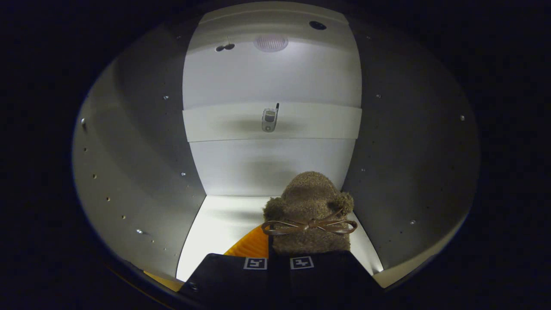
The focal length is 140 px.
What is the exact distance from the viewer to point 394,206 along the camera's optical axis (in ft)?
0.460

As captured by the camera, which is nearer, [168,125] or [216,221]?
[168,125]

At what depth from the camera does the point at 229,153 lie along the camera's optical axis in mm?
256

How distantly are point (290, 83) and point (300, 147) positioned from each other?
0.442 feet

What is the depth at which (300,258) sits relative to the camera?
6.4cm

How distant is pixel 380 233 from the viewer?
0.155 meters

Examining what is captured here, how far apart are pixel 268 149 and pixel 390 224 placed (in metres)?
0.256

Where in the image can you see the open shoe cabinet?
(142, 172)

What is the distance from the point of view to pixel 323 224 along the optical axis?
0.326 ft

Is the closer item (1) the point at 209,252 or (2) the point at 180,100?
(1) the point at 209,252

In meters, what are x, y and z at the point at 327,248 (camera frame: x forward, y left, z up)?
(0.079, -0.035, -0.073)

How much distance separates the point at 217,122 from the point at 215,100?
0.153 ft

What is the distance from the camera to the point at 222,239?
7.67 inches

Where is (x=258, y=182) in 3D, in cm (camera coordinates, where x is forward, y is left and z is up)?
(29.6, 4.3, -5.4)

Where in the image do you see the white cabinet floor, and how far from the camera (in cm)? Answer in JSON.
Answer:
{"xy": [219, 228], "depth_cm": 21.9}

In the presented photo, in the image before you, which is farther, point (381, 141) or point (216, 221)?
point (216, 221)

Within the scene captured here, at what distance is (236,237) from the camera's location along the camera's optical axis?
0.203 m

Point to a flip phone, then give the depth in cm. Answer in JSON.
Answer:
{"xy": [269, 119], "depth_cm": 22.9}

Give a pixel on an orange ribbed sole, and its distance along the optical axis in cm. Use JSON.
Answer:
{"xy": [254, 246], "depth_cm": 8.5}

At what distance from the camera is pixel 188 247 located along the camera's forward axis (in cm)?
16.1

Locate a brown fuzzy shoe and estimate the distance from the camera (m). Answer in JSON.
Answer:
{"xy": [307, 202], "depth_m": 0.126}

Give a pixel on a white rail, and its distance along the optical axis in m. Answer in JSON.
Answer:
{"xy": [215, 122], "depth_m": 0.223}

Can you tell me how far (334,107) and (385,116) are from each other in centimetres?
9.3
